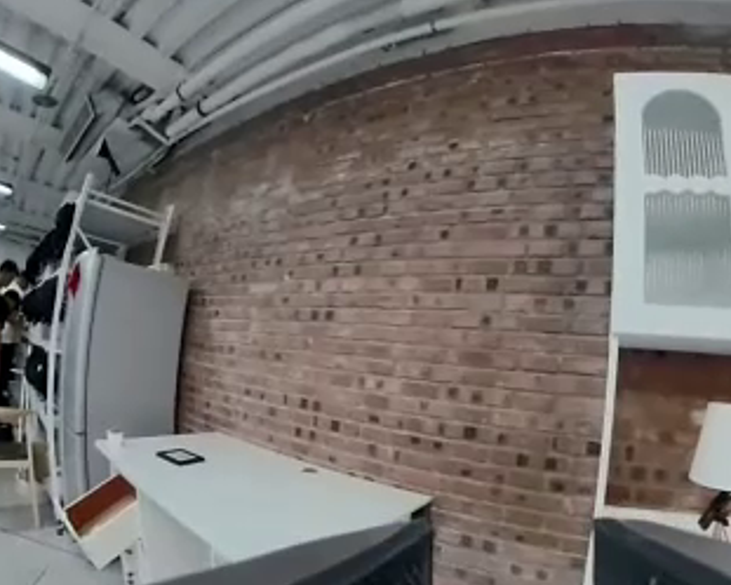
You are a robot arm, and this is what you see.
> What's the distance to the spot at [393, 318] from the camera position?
1.27 m
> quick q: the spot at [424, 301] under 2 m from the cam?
Yep
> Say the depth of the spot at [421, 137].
1.40 m
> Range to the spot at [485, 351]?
1.03 m
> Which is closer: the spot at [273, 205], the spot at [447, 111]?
The spot at [447, 111]
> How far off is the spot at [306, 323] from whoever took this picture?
1.54 m
